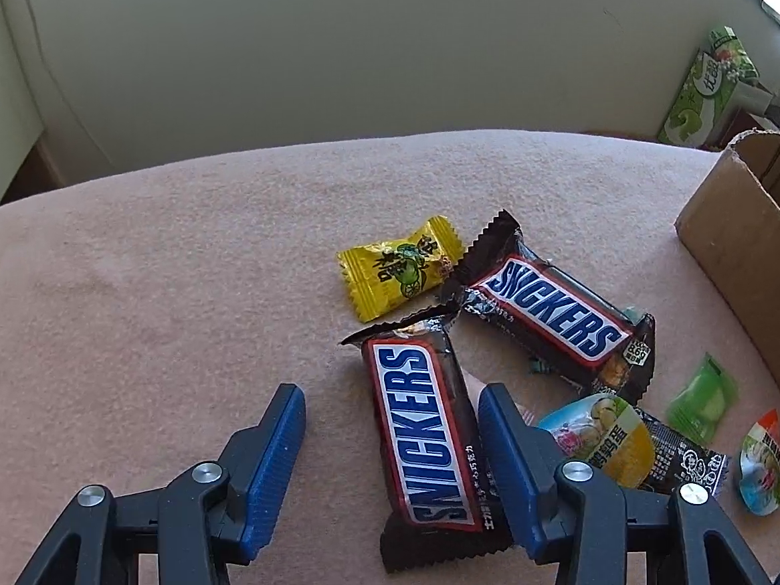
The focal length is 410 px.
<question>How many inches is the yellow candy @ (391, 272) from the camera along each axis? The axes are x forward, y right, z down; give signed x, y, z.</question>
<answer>(5.9, 0.0, -0.2)</answer>
